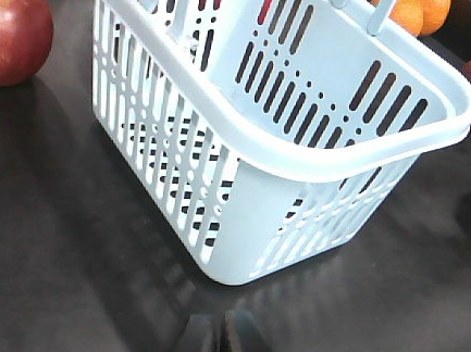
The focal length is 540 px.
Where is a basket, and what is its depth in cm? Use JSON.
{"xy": [269, 105], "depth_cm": 52.0}
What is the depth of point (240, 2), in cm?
49.7
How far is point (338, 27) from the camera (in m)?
0.43
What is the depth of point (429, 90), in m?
0.38
